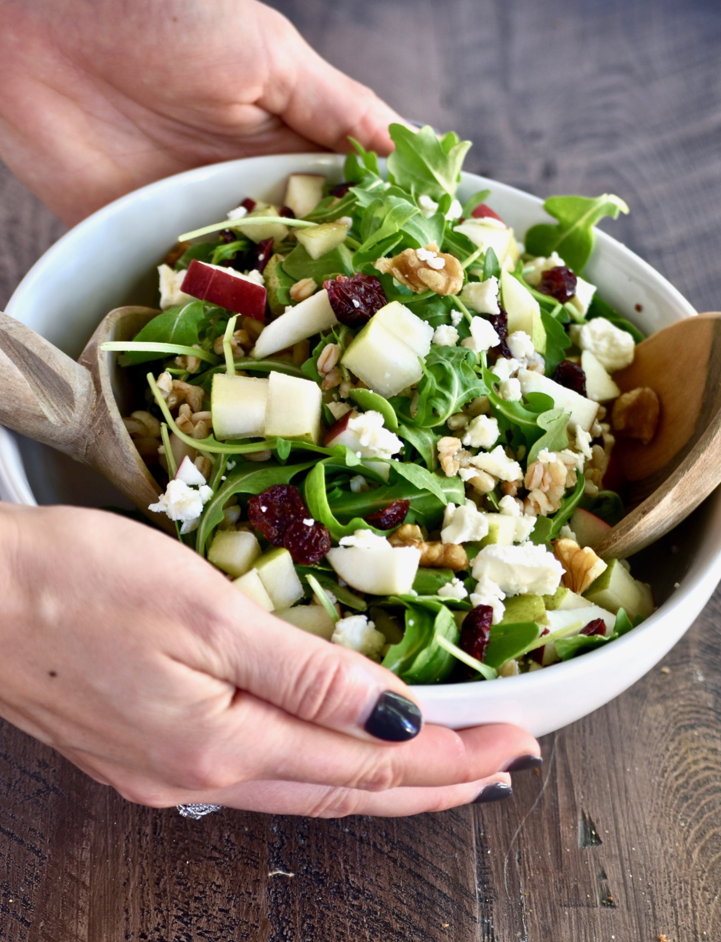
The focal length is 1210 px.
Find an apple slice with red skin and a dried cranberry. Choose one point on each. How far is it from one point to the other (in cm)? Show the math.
Apple slice with red skin: pixel (225, 289), depth ≈ 37.0 cm
Dried cranberry: pixel (355, 298), depth ≈ 34.7 cm
Difference across the image ≈ 4.0 cm
Depth difference = 37.0 - 34.7 = 2.3 cm
Total distance = √(difference across the image² + depth difference²) = √(4.0² + 2.3²) = 4.6 cm
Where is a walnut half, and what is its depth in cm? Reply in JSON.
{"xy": [424, 269], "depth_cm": 34.9}
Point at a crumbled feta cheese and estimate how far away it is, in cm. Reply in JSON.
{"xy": [519, 568], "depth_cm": 32.4}
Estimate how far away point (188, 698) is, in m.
0.286
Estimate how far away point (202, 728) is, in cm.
28.8
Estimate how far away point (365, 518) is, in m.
0.341
